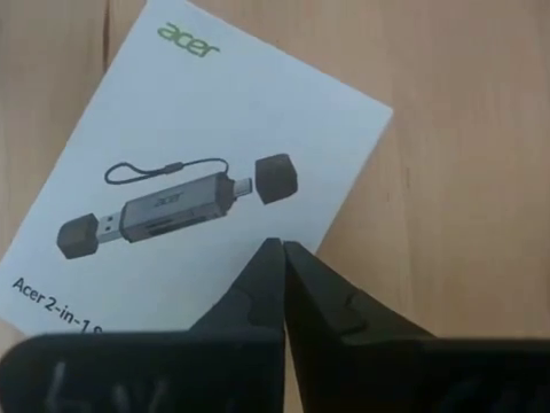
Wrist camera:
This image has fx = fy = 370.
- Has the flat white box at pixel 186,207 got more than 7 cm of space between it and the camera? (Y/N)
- Y
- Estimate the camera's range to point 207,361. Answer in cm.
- 3.6 cm
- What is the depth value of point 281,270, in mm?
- 88 mm
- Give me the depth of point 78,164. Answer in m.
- 0.111 m
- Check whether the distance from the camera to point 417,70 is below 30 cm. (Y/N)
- Y
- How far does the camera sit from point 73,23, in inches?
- 4.5 in
